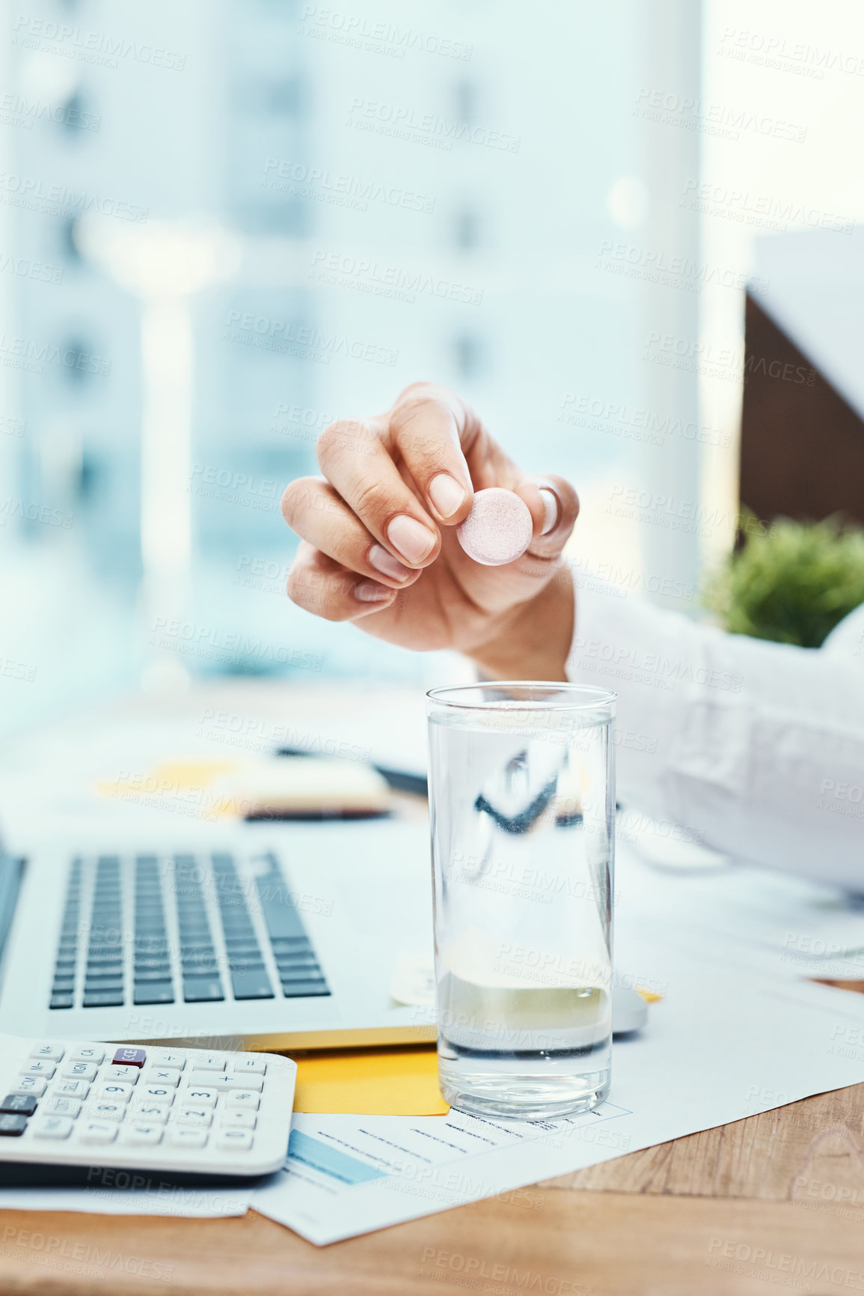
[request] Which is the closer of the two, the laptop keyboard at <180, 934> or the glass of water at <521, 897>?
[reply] glass of water
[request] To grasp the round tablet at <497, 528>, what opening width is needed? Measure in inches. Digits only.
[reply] 0.9
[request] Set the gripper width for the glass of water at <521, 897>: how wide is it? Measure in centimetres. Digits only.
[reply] 5.4
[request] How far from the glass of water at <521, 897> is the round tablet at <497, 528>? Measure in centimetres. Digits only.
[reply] 14.4
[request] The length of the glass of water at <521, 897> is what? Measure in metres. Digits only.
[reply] 0.135
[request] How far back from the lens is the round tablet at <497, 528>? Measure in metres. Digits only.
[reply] 0.608
